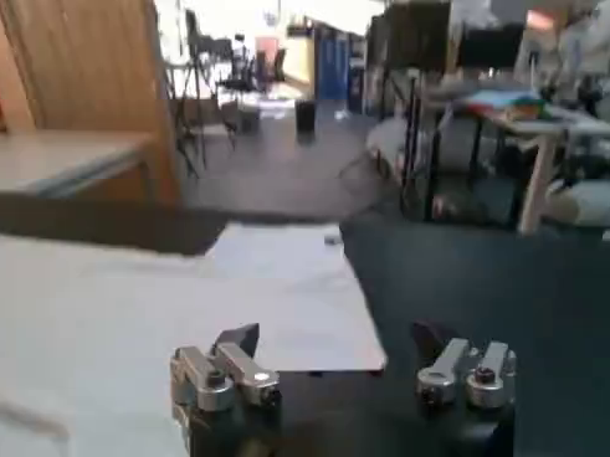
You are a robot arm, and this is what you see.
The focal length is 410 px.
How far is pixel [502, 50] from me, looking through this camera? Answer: 382.2cm
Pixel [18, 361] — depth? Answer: 39.1cm
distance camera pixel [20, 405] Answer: 34.3cm
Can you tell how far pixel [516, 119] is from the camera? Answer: 154.8cm
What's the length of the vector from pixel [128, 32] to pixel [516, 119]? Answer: 147.3cm
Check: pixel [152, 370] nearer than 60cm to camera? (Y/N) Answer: Y
